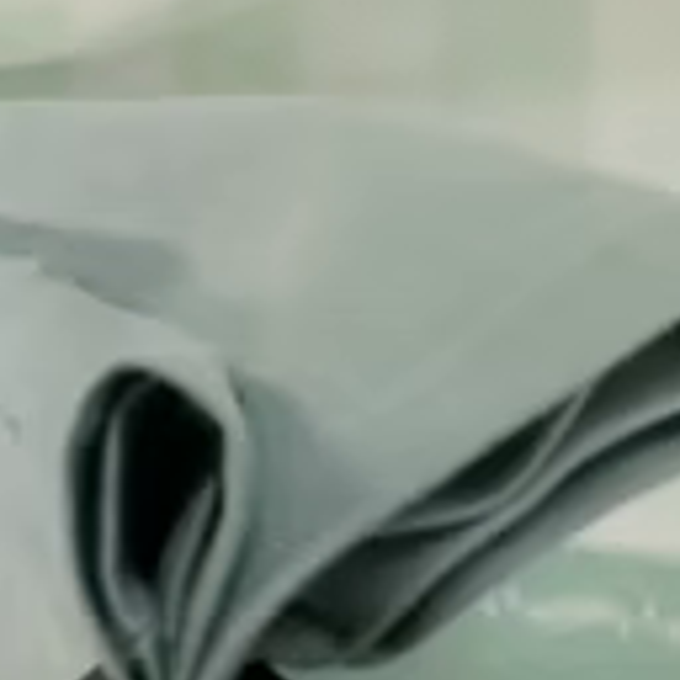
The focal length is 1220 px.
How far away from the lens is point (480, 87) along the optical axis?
339mm

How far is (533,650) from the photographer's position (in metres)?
0.34

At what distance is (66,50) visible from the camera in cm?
39.0

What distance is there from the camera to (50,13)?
0.39 meters

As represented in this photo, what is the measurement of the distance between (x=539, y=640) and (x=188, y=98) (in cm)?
18.9

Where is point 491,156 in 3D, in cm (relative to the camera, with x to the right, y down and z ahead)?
(4.0, -4.9, 34.2)

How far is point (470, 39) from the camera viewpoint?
33.9 centimetres

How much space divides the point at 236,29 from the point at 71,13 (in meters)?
0.06

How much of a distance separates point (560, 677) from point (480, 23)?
0.583 ft

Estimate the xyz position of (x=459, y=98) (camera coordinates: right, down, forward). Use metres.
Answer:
(0.031, -0.065, 0.342)

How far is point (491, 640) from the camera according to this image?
34.7 centimetres

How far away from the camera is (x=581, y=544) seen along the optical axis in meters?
0.34

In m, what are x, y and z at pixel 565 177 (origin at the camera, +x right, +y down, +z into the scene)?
(0.058, -0.042, 0.334)

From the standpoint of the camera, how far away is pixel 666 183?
1.060ft

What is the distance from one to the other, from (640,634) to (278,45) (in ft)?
0.63

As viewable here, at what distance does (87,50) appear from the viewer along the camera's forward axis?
38.7 centimetres

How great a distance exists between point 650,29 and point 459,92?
4.9 cm
